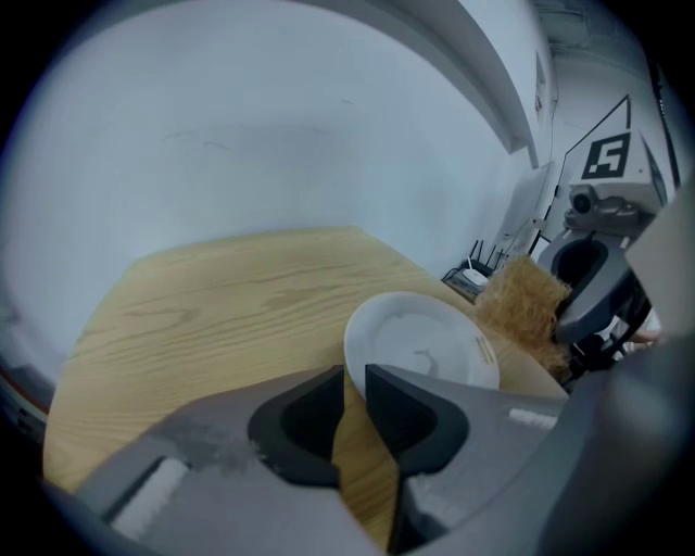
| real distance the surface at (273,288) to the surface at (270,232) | 20.8 cm |
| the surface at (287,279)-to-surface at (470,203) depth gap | 53.5 cm |
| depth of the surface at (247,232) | 34.4 cm |
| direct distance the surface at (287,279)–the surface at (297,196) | 25.0 cm |
